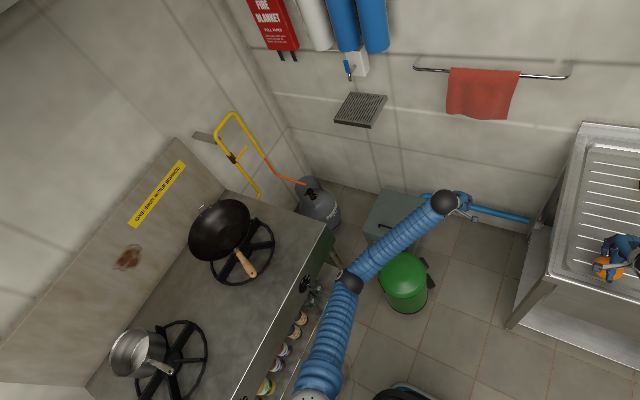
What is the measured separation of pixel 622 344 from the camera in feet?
4.574

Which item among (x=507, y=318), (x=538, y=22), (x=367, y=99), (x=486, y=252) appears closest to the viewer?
(x=538, y=22)

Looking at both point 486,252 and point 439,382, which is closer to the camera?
point 439,382

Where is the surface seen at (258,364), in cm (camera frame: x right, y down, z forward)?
(-24.9, 66.7, 129.1)

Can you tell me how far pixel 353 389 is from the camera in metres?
1.777

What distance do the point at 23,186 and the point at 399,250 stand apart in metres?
1.311

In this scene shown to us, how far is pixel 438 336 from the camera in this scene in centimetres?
179.3

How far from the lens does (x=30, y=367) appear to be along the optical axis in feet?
3.929

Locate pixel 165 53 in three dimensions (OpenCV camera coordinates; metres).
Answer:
(-0.663, -0.629, 1.368)

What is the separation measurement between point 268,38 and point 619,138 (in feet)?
4.919

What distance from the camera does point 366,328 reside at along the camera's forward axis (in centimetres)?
192.7

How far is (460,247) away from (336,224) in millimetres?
817

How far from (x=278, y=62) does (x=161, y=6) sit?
0.590 metres

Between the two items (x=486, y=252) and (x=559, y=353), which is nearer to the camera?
(x=559, y=353)

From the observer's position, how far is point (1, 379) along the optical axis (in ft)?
3.705

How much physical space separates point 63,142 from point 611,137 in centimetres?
199.4

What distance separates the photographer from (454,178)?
182.3cm

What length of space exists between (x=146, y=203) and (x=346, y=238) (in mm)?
1325

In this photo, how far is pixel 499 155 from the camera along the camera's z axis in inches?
59.83

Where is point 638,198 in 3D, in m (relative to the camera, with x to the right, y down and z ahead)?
(1.047, -0.005, 1.048)

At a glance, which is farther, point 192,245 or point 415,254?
point 415,254

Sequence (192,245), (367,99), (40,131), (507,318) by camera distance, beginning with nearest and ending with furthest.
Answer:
(40,131) < (192,245) < (367,99) < (507,318)

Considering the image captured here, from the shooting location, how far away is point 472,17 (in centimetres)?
106.9
